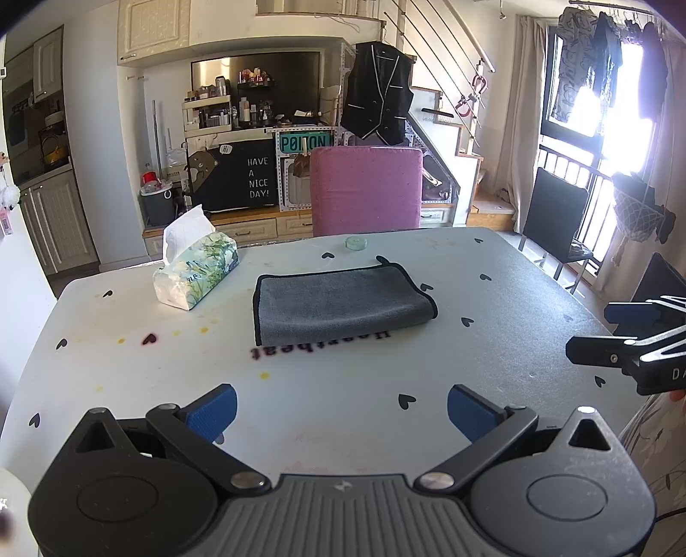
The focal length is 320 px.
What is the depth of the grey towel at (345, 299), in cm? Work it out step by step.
Actual size ≈ 29.5 cm
Edge pixels: (253, 314), (418, 288)
Size in pixels = √((418 - 253)² + (314 - 288)²) = 167 px
Depth = focal length · actual size / size in pixels = 320 · 29.5 / 167 = 56.5 cm
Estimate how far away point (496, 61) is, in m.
2.019
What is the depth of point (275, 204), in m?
2.147
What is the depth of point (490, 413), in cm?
10.2
